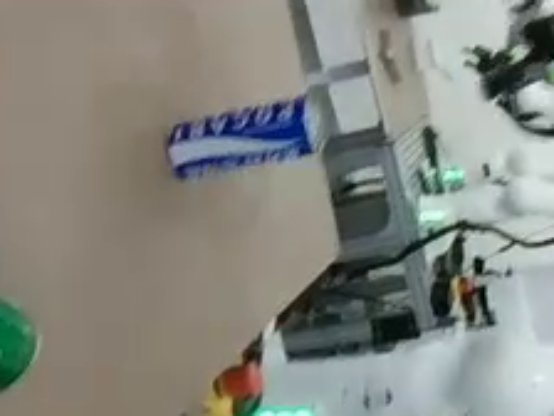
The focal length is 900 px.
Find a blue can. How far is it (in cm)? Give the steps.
Location: (268, 134)
Endpoints: (168, 154), (307, 126)
Size in the image = √((307 - 168)² + (154 - 126)²) = 142 px
Physical size ≈ 12.9 cm
Depth = focal length × physical size / size in the image = 900 × 12.9 / 142 = 81.8 cm
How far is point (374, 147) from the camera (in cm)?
309.4
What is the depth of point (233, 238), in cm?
91.0
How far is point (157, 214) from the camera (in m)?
0.748
